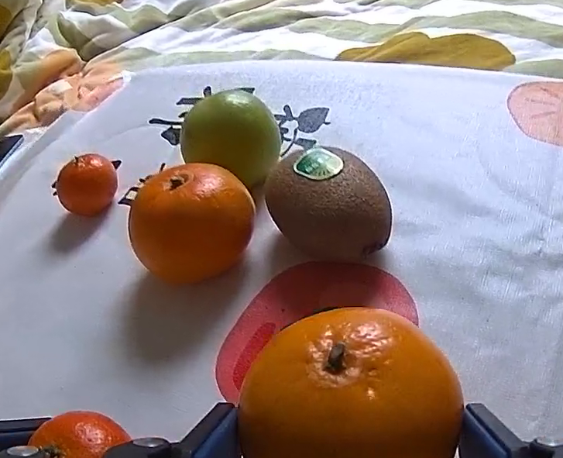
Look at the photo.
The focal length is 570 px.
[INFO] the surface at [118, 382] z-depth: 23.3 centimetres.
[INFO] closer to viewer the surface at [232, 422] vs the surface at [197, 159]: The surface at [232, 422].
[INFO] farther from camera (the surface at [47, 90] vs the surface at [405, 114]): The surface at [47, 90].
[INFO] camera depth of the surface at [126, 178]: 34.7 centimetres.
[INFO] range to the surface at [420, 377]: 11.9 centimetres.
